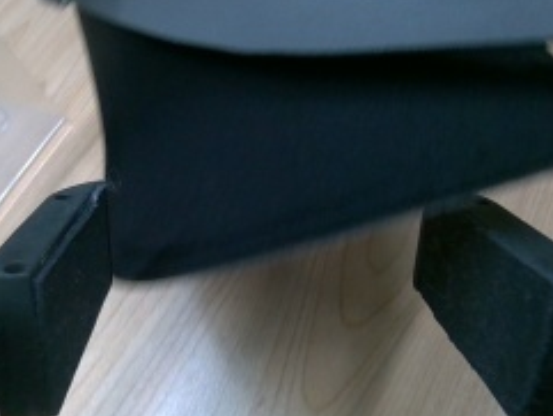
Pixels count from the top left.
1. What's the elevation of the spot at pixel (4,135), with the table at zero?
27 mm
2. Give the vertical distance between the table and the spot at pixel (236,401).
0 mm
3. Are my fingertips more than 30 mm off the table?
yep
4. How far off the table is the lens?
173 mm
